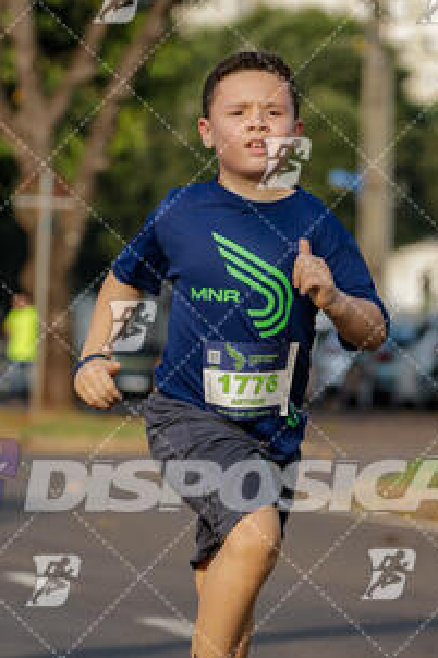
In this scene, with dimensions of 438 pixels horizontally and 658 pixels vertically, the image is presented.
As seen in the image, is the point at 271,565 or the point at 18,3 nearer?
the point at 271,565

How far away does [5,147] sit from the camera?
38003mm

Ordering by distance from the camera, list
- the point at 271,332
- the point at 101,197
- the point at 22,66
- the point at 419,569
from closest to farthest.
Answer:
the point at 271,332 → the point at 419,569 → the point at 22,66 → the point at 101,197

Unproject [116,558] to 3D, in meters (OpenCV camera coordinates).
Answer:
(-0.53, 1.19, 15.01)

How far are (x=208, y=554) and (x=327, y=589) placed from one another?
6.38 m

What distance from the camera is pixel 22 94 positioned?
3284 centimetres

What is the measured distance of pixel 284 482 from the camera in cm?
704

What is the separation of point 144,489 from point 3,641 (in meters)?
10.2

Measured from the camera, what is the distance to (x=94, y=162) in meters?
33.2

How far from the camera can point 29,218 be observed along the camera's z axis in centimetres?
3266

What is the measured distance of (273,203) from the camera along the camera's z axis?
22.8 ft

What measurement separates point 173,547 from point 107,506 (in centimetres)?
402

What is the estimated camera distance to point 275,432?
7.02 m

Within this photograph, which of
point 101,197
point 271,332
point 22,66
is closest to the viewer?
point 271,332

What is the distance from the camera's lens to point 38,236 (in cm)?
3222

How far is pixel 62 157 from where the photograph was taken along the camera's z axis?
37.8 m

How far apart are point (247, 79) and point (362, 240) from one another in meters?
42.7

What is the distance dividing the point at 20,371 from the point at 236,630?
158 ft

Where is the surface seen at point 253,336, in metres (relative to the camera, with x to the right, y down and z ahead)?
(0.08, 0.02, 6.87)

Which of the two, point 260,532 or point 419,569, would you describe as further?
point 419,569

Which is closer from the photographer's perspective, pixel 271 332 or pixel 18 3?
pixel 271 332

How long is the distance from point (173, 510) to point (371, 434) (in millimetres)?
12328

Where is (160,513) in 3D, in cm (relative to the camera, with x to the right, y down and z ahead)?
(-39, 123, 1934)
